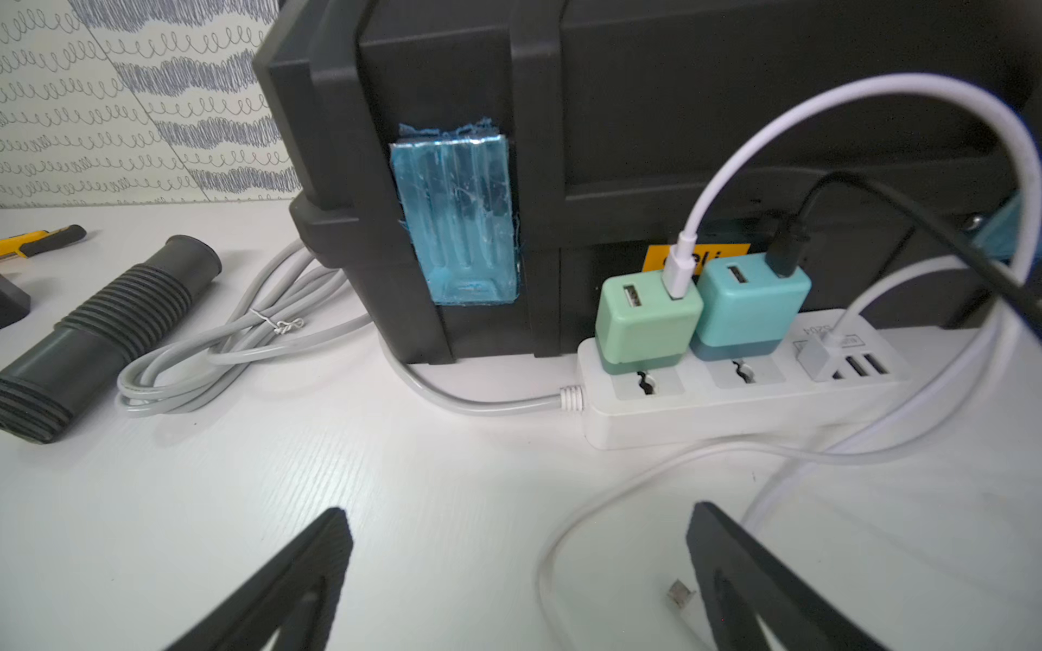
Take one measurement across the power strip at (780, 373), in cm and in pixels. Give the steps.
Real span ≈ 16.2 cm
Endpoints: (584, 394), (903, 360)
Apparent span = sqrt((903 - 584)^2 + (394 - 360)^2) = 321 px
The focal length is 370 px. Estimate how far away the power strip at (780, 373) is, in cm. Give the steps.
Depth = focal length * real span / apparent span = 370 * 16.2 / 321 = 18.7 cm
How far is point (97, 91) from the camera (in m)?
0.429
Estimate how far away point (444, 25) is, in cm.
13.1
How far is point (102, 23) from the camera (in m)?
0.381
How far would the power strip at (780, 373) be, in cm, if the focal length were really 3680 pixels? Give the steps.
Depth = focal length * real span / apparent span = 3680 * 16.2 / 321 = 185.7 cm
